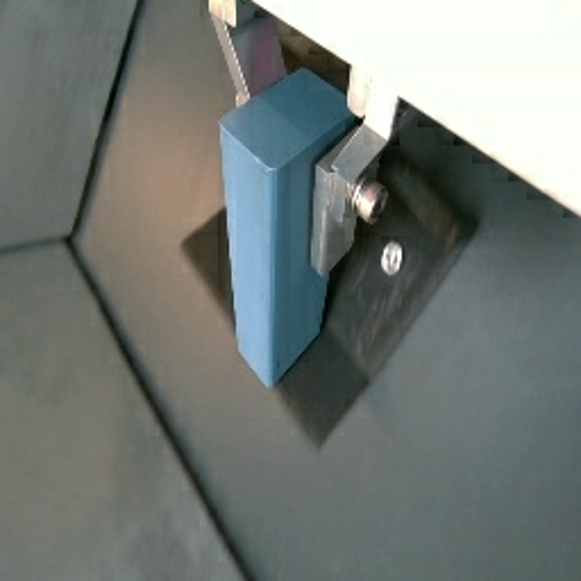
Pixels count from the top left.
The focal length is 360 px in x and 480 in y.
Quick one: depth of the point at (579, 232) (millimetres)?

144 mm

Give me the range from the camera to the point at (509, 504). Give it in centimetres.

16.4 cm

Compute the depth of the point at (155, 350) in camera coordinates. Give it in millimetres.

291 mm

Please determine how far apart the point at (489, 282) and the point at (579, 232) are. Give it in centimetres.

3.6 cm

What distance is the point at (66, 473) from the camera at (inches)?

10.6 in

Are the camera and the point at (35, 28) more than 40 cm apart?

No

